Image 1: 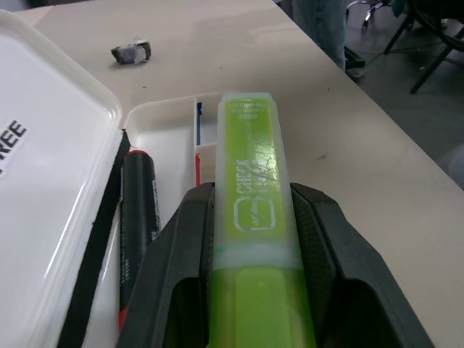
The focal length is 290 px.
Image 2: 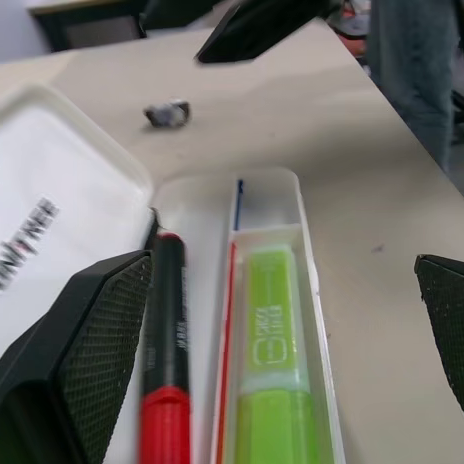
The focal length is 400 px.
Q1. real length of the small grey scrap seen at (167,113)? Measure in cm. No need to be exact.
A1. 4 centimetres.

